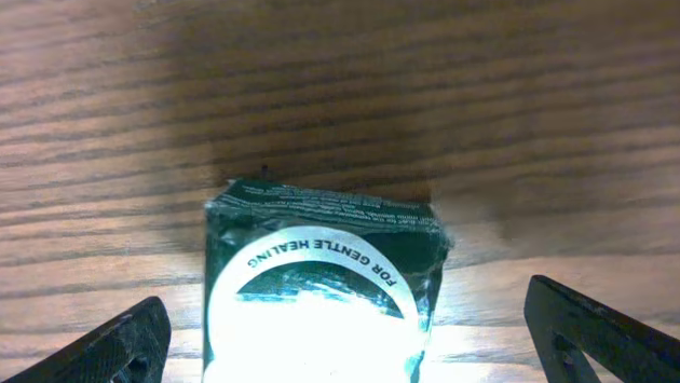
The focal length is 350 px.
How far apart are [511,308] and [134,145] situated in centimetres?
13.1

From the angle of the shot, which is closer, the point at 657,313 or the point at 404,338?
the point at 404,338

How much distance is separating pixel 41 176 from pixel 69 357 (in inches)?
2.80

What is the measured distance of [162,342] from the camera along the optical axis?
0.09 meters

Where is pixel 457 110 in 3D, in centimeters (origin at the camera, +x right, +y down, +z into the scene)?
(3.4, -2.4, 10.2)

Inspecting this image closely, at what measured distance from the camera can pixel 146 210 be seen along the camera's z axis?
4.33 inches

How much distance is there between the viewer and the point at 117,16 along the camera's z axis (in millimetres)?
96

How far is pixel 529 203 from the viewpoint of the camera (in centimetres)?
10.9

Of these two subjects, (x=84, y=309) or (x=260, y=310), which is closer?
(x=260, y=310)

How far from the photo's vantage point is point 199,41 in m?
0.10

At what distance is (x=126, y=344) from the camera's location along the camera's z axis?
76 mm

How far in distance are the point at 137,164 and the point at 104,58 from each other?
0.103ft

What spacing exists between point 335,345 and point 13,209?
11.1 cm

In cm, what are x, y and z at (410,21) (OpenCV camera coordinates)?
(2.0, -4.7, 9.6)

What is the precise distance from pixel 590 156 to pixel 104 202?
0.15m

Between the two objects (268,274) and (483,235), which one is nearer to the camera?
(268,274)

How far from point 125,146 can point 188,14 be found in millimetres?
43

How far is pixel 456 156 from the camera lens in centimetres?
10.5

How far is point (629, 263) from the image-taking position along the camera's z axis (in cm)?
11.3

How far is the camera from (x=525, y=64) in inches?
3.89

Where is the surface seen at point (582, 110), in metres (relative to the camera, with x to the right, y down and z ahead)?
(0.071, -0.024, 0.102)
